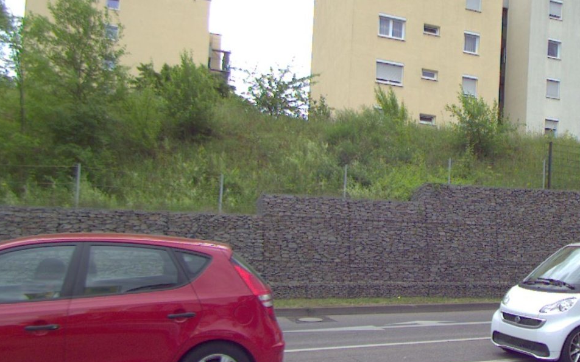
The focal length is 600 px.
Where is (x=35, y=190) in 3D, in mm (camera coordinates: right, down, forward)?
(-5421, 258, 14520)

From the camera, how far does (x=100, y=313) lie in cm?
492

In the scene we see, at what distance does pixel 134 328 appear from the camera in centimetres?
496

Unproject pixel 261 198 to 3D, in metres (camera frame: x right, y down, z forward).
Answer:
(-0.61, 0.37, 13.83)

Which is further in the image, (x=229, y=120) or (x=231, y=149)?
(x=229, y=120)

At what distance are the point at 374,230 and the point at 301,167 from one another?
11.9 ft

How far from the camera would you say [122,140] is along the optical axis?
1798 centimetres

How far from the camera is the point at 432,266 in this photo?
1434 cm

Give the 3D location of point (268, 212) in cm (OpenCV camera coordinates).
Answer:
(-45, 68, 1378)

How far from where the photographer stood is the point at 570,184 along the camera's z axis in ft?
53.7

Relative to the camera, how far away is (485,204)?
49.1ft

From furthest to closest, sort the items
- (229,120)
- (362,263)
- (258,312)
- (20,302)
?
(229,120)
(362,263)
(258,312)
(20,302)

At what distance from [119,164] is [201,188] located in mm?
2295

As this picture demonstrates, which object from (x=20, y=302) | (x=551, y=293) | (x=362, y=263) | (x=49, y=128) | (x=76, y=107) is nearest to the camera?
(x=20, y=302)

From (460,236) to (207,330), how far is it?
10637 mm

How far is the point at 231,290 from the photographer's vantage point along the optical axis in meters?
5.26

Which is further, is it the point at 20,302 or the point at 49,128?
the point at 49,128

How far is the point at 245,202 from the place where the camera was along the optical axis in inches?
594

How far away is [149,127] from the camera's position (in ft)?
57.5

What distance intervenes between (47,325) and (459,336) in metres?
5.51

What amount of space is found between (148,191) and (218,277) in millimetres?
10639

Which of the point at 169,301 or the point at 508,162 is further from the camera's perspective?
the point at 508,162

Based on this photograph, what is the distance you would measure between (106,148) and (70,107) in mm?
1608
